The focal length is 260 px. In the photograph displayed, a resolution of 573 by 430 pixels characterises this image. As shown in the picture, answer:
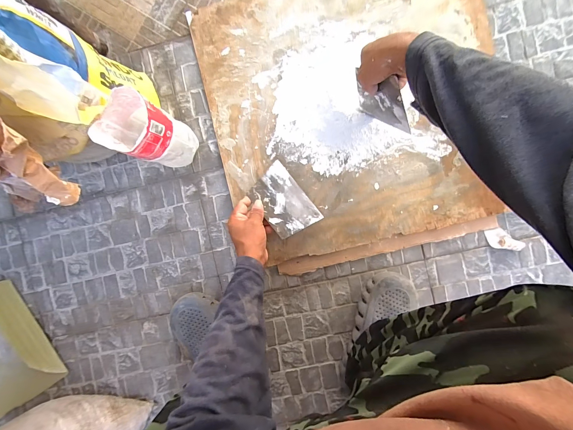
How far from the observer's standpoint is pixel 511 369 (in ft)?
0.683

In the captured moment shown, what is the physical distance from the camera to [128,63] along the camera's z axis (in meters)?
0.611

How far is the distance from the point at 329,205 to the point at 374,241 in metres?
0.122

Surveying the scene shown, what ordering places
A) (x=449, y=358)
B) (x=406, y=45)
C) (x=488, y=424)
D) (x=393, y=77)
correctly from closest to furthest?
(x=488, y=424), (x=449, y=358), (x=406, y=45), (x=393, y=77)

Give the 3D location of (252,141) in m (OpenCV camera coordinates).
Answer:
(-0.076, -0.160, 0.577)

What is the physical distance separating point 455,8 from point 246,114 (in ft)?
1.569

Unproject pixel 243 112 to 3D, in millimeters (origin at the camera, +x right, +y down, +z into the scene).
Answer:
(-95, -226, 578)

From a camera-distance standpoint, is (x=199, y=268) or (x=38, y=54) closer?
(x=38, y=54)

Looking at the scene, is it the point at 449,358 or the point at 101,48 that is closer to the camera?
the point at 449,358

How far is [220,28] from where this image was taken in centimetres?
58.3

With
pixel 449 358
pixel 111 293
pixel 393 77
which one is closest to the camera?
pixel 449 358

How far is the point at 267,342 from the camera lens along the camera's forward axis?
60.4 cm

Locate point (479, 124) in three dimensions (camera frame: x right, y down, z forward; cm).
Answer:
(19.9, -9.4, 27.2)

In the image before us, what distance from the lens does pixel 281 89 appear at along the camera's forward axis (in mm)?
569

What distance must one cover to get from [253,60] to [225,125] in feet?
0.509

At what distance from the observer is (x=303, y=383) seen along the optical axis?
0.604 meters

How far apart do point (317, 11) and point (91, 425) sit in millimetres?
1004

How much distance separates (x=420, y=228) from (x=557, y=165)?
1.092 feet

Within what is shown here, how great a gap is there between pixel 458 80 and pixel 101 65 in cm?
53.4

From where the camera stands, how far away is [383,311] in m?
0.520

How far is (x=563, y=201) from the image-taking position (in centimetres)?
21.9

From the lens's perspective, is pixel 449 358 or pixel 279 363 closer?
pixel 449 358

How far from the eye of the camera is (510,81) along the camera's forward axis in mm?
262
